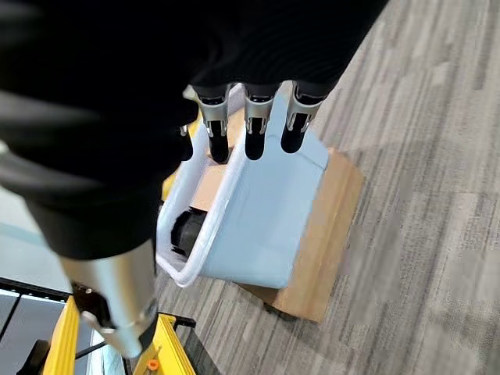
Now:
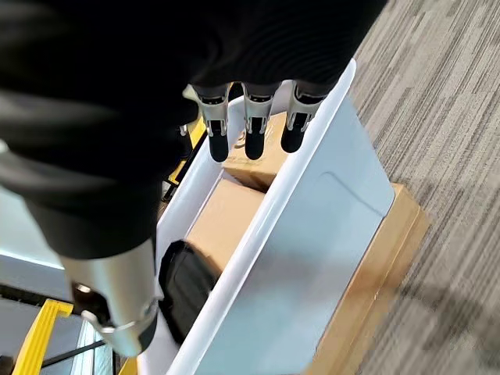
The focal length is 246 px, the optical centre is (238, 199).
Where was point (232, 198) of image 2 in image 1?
[213, 176]
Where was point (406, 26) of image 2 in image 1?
hidden
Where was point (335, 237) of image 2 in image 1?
[288, 181]
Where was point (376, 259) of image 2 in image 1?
[325, 201]
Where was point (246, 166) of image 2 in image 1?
hidden
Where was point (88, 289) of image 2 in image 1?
on the gripper
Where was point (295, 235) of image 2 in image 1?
[259, 177]
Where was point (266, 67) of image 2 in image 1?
on the gripper
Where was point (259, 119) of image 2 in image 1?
on the gripper
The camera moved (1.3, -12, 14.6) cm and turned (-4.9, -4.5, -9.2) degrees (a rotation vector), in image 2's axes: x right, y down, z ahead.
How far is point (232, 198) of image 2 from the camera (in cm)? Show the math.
In image 1: (213, 176)
Lens distortion: small
Without the rotation = (213, 176) rotated by (4.9, 4.5, 9.2) degrees = (238, 153)
Shift in y = 153 - 198 = -45 px
Pixels from centre = 153 - 199 = -46 px
Depth = (focal length × move down - pixels from centre × move ahead) / shift = (246 × (-12) - (-46) × 14.6) / (-45) = (-2952 - (-671.6)) / (-45) = -2280.4 / (-45) = 50.7 cm
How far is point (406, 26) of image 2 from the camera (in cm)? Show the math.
In image 1: hidden, so can't triangulate
Estimated depth ≈ 89.9 cm
